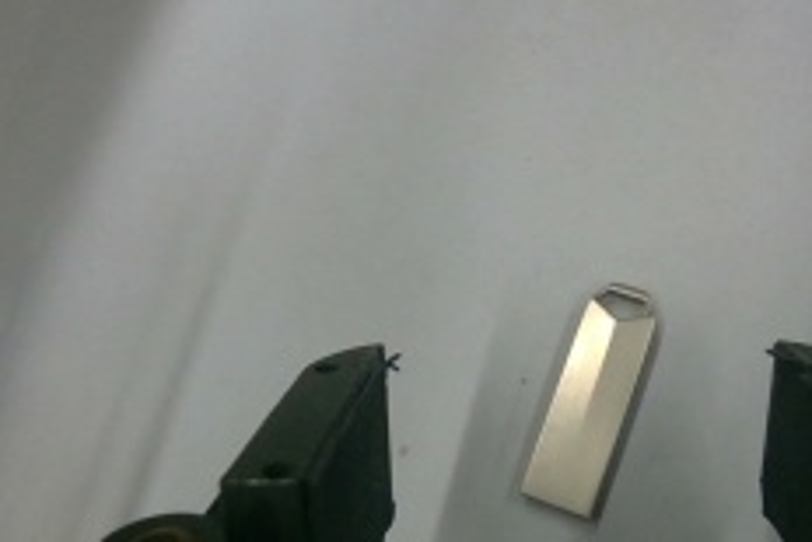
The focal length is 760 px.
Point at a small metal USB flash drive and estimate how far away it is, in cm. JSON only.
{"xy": [589, 400], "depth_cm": 12.7}
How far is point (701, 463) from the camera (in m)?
0.122
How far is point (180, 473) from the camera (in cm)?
13.3
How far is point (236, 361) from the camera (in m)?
0.137
